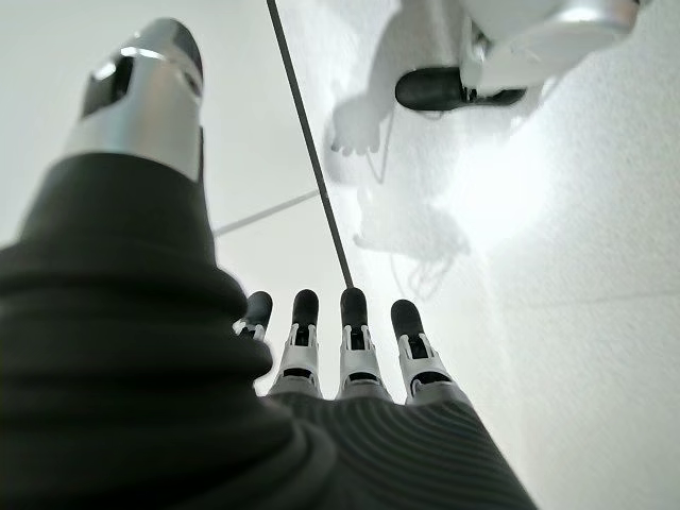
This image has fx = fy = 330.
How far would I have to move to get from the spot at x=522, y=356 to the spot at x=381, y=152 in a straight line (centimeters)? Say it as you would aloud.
Forty-three centimetres.

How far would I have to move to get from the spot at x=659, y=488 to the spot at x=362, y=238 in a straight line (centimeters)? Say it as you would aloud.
Sixty-six centimetres.

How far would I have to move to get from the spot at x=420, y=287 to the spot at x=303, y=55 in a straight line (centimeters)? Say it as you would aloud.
Forty-six centimetres.

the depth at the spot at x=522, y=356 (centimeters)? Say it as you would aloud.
Fifty-nine centimetres.

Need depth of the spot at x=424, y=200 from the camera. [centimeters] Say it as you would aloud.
Fifty-eight centimetres.

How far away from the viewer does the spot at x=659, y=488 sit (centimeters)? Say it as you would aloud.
Fifty-eight centimetres.

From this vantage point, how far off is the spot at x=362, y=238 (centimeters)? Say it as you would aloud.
Sixty-two centimetres.

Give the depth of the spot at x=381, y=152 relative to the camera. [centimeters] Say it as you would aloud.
Fifty-eight centimetres.

